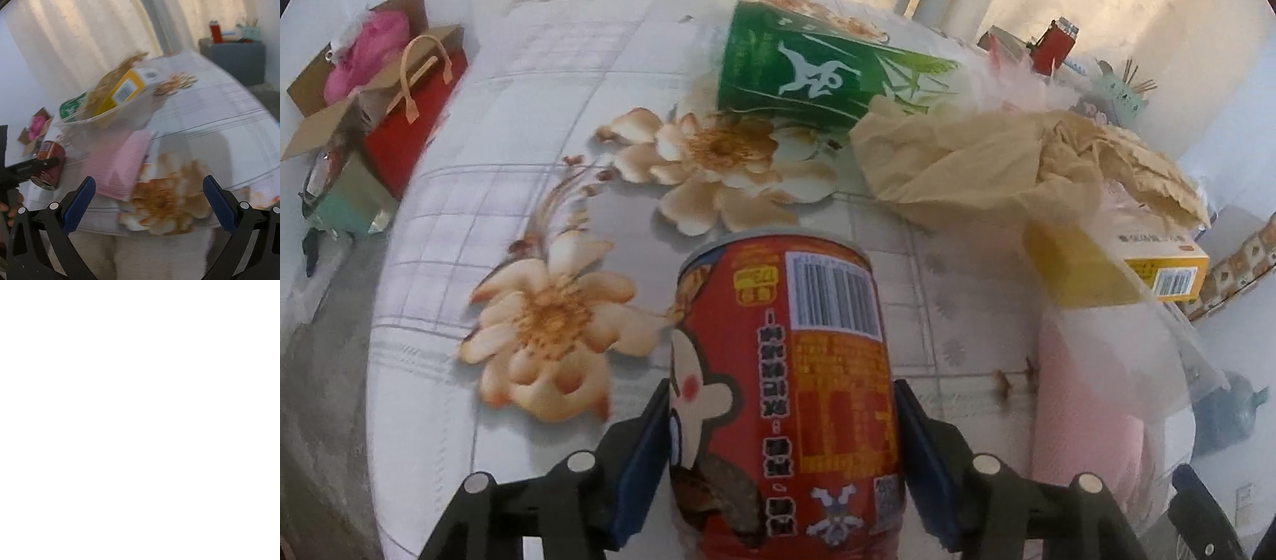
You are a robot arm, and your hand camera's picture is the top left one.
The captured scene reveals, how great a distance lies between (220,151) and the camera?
0.548ft

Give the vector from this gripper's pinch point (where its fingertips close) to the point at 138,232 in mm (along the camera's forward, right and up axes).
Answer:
(1, -14, -69)

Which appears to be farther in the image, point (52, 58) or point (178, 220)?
point (52, 58)

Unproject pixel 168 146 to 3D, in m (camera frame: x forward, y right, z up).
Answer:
(0.215, 0.047, -0.010)

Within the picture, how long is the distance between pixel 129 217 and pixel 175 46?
1.128 metres

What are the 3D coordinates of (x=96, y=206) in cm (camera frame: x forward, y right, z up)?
(18.7, -7.2, -10.7)

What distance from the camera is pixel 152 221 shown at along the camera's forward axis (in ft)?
0.410

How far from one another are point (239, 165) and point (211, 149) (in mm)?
51

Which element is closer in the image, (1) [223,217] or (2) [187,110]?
(1) [223,217]

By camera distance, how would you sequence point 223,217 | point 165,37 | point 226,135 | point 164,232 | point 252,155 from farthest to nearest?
point 165,37 → point 226,135 → point 252,155 → point 164,232 → point 223,217

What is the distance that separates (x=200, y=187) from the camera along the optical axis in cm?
12.5

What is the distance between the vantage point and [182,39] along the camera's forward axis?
0.776 metres

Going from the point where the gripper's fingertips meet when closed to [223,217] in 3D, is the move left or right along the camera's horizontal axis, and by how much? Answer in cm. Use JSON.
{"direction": "right", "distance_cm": 4.3}

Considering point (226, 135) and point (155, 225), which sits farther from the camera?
point (226, 135)

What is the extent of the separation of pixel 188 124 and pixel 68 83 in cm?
129.8

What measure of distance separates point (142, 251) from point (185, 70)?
17.63 inches

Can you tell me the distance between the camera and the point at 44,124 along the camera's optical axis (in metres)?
1.094

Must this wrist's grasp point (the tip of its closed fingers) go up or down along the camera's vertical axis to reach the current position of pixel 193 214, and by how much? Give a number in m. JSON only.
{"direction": "down", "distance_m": 0.037}

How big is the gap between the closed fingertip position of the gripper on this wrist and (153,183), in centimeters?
2.6

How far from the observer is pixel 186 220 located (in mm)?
111

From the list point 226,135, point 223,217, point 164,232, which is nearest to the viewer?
point 223,217

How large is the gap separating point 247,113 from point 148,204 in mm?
226

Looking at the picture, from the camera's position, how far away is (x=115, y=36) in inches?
31.75

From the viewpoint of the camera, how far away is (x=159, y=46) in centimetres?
89.5

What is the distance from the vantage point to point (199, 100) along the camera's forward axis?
0.830 feet

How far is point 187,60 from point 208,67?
11.1 cm

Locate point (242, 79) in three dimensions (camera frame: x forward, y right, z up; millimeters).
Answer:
(772, 846, 519)
